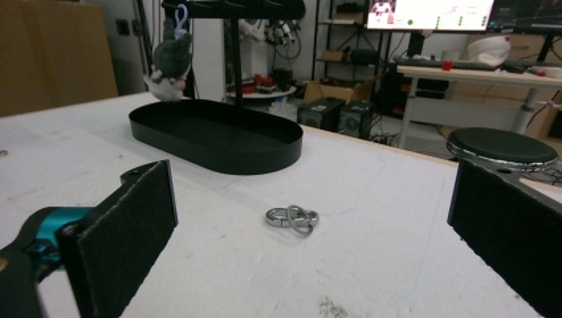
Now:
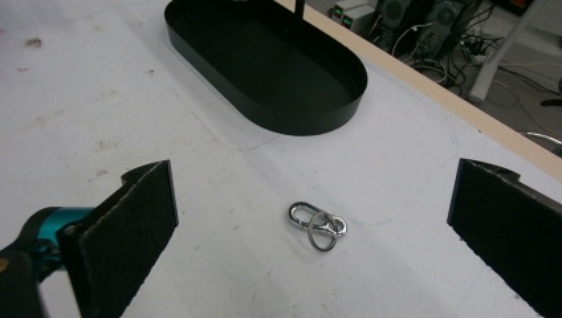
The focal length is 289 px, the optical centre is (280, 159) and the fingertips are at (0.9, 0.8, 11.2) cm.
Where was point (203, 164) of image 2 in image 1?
[181, 203]
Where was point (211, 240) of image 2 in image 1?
[202, 248]
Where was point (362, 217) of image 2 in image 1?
[329, 211]
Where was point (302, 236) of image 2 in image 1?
[283, 230]
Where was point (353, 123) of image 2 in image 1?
[300, 162]
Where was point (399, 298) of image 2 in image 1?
[378, 253]
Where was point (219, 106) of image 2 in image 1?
[187, 168]
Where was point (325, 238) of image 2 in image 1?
[303, 228]
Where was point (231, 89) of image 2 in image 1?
[196, 150]
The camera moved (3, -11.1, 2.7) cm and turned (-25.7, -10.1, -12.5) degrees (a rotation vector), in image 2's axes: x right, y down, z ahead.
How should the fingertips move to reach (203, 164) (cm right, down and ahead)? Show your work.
Same point in image 1: (181, 203)
Lens distortion: small
Without the rotation = (181, 203) rotated by (25.7, 10.1, 12.5) degrees = (240, 55)
Shift in y = 55 − 164 = -109 px
Pixels from centre = 55 − 159 = -104 px
Depth = (focal length × move down − pixels from centre × move ahead) ÷ shift = (289 × (-11.1) − (-104) × 2.7) ÷ (-109) = (-3207.9 − (-280.8)) ÷ (-109) = -2927.1 ÷ (-109) = 26.9 cm
Right of the camera = (x − centre x) × depth ÷ focal length = (203 − 280) × 26.9 ÷ 289 = -7.2 cm
Down from the camera = (y − centre y) × depth ÷ focal length = (164 − 159) × 26.9 ÷ 289 = 0.5 cm
From the fingertips = (right, down, depth) − fingertips = (-7.2, 0.5, 26.9) − (0.9, 0.8, 11.2) = (-8.1, -0.3, 15.7) cm
Between the fingers? no
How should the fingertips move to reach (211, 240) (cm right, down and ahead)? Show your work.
Same point in image 1: (202, 248)
Lens distortion: small
Without the rotation = (202, 248) rotated by (25.7, 10.1, 12.5) degrees = (254, 103)
Shift in y = 103 − 240 = -137 px
Pixels from centre = 103 − 159 = -56 px
Depth = (focal length × move down − pixels from centre × move ahead) ÷ shift = (289 × (-11.1) − (-56) × 2.7) ÷ (-137) = (-3207.9 − (-151.2)) ÷ (-137) = -3056.7 ÷ (-137) = 22.3 cm
Right of the camera = (x − centre x) × depth ÷ focal length = (211 − 280) × 22.3 ÷ 289 = -5.3 cm
Down from the camera = (y − centre y) × depth ÷ focal length = (240 − 159) × 22.3 ÷ 289 = 6.3 cm
From the fingertips = (right, down, depth) − fingertips = (-5.3, 6.3, 22.3) − (0.9, 0.8, 11.2) = (-6.2, 5.5, 11.1) cm
Between the fingers? no
